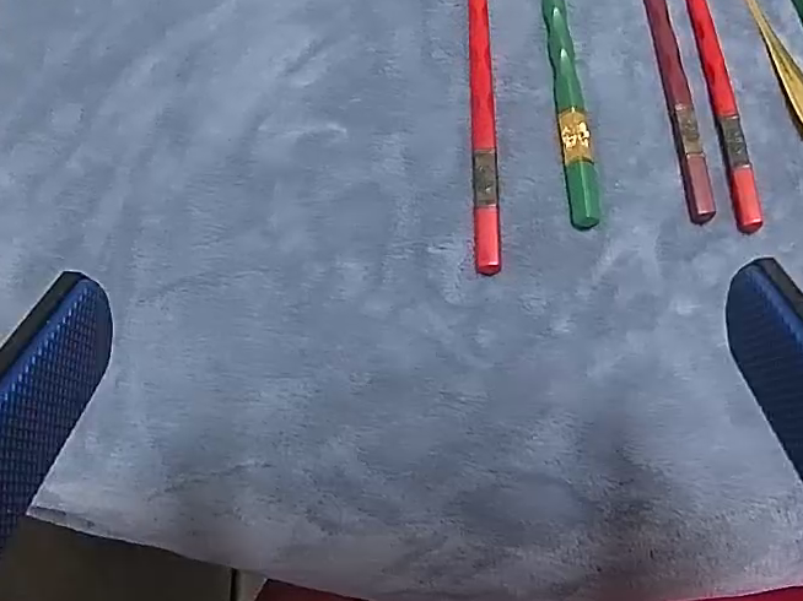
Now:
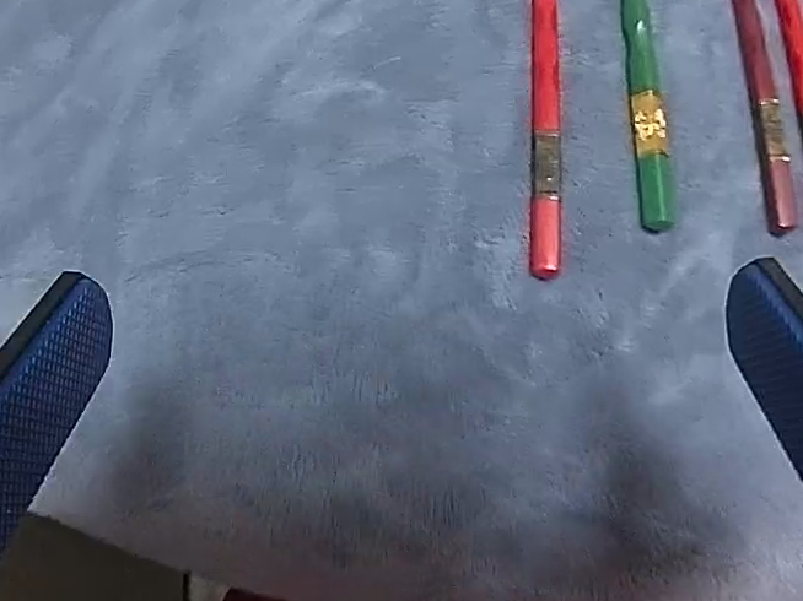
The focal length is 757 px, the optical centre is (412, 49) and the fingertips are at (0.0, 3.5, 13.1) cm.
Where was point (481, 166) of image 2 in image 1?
[432, 186]
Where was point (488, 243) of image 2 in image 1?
[439, 248]
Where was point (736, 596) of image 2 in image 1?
[692, 552]
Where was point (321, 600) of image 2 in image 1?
[317, 575]
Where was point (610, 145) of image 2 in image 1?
[543, 158]
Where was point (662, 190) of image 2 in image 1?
[587, 192]
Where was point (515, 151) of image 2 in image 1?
[460, 171]
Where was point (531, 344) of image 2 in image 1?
[481, 331]
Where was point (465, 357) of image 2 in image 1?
[426, 346]
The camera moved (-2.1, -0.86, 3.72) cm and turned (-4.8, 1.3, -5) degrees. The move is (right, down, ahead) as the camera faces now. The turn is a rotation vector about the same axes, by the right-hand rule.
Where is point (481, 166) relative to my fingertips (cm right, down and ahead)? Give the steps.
Match in image 1: (432, 186)
Lens distortion: small
Without the rotation = (432, 186) rotated by (4.8, -1.3, 5) degrees = (406, 122)
Parallax in x = 406 - 481 = -75 px
Pixels from centre = 406 - 412 = -6 px
Depth = (focal length * move right - pixels from centre * move ahead) / parallax = (757 * (-2.1) - (-6) * 3.72) / (-75) = (-1589.7 - (-22.32)) / (-75) = -1567.38 / (-75) = 20.9 cm
Right of the camera = (x - centre x) * depth / focal length = (481 - 412) * 20.9 / 757 = 1.9 cm
Down from the camera = (y - centre y) * depth / focal length = (166 - 49) * 20.9 / 757 = 3.2 cm
Offset = (right, down, depth) - fingertips = (1.9, 3.2, 20.9) - (0.0, 3.5, 13.1) = (1.9, -0.3, 7.8) cm
Between the fingers? no
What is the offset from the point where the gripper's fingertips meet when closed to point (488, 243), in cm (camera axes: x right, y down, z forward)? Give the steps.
Match in image 1: (439, 248)
Lens distortion: small
Without the rotation = (439, 248) rotated by (4.8, -1.3, 5) degrees = (407, 182)
Parallax in x = 407 - 488 = -81 px
Pixels from centre = 407 - 412 = -5 px
Depth = (focal length * move right - pixels from centre * move ahead) / parallax = (757 * (-2.1) - (-5) * 3.72) / (-81) = (-1589.7 - (-18.6)) / (-81) = -1571.1 / (-81) = 19.4 cm
Right of the camera = (x - centre x) * depth / focal length = (488 - 412) * 19.4 / 757 = 1.9 cm
Down from the camera = (y - centre y) * depth / focal length = (243 - 49) * 19.4 / 757 = 5.0 cm
Offset = (right, down, depth) - fingertips = (1.9, 5.0, 19.4) - (0.0, 3.5, 13.1) = (1.9, 1.5, 6.3) cm
Between the fingers? no
